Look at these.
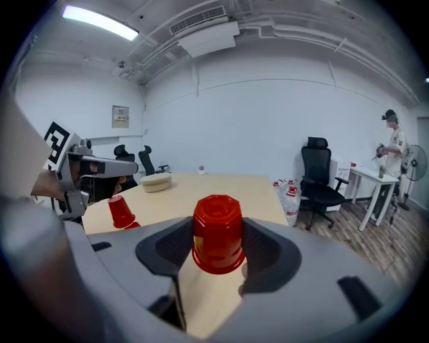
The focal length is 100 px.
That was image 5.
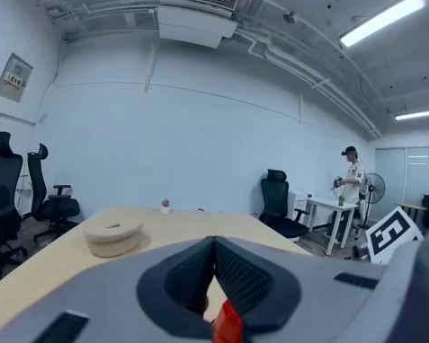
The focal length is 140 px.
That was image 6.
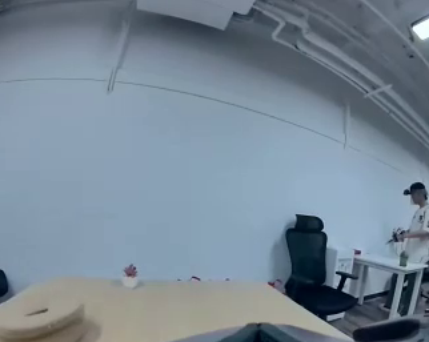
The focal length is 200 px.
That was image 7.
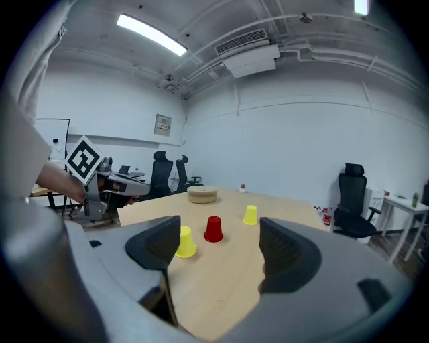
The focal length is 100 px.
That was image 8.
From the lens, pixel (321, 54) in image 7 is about 1.79 m away.
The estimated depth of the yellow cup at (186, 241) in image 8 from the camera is 0.24 m.
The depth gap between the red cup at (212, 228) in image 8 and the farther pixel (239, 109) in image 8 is 1.57 m.
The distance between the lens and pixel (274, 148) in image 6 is 2.04 m.
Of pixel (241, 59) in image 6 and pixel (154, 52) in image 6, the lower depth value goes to pixel (154, 52) in image 6.
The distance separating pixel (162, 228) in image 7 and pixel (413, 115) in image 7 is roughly 3.35 m.
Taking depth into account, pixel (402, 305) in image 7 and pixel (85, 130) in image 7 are 4.09 m apart.
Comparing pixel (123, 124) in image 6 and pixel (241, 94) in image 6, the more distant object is pixel (241, 94) in image 6.
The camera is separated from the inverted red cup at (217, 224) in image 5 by 0.08 m.
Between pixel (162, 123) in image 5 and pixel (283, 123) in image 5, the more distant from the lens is pixel (162, 123) in image 5.
